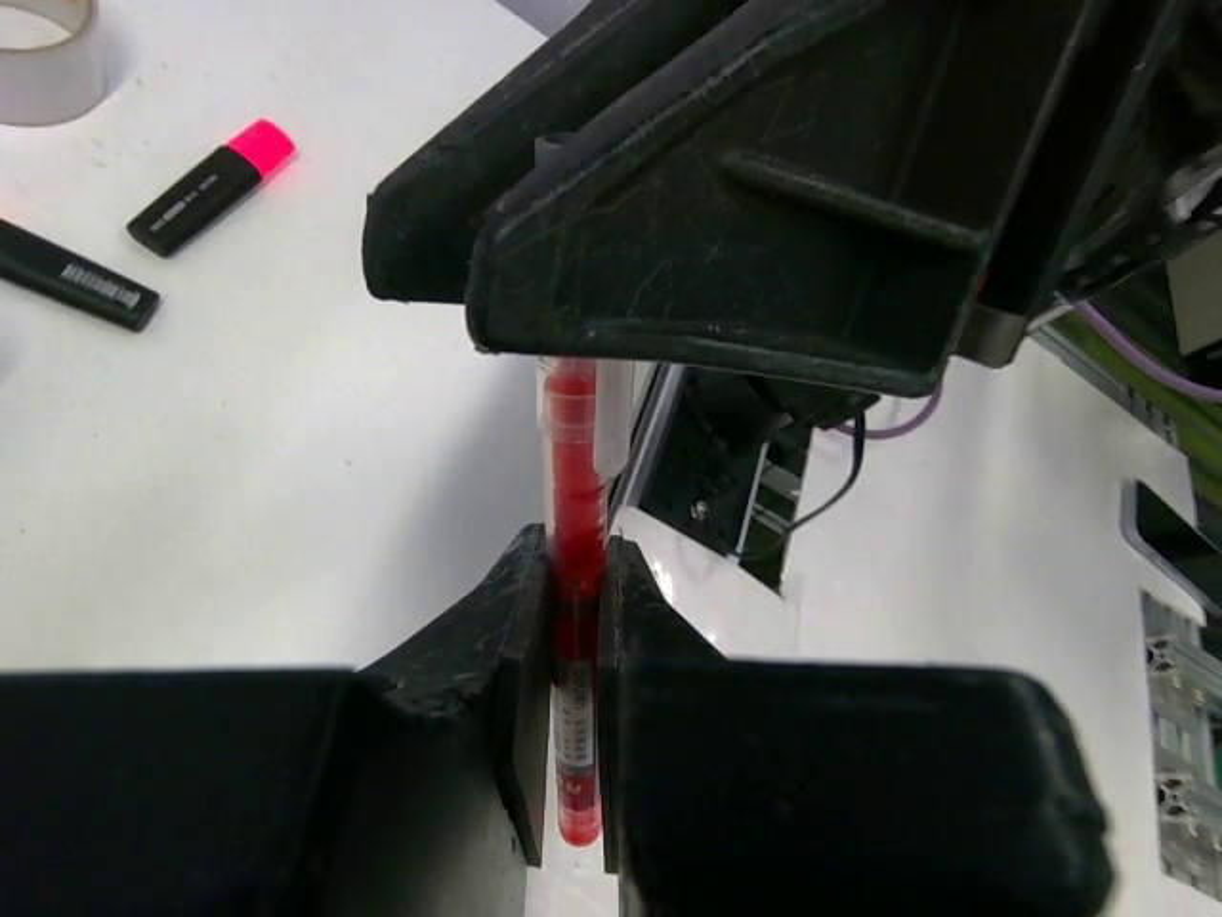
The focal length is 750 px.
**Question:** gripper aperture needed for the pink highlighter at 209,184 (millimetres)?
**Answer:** 27 millimetres

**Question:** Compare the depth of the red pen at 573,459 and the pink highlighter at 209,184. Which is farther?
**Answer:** the pink highlighter

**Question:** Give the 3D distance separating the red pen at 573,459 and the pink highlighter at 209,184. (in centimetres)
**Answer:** 38.7 centimetres

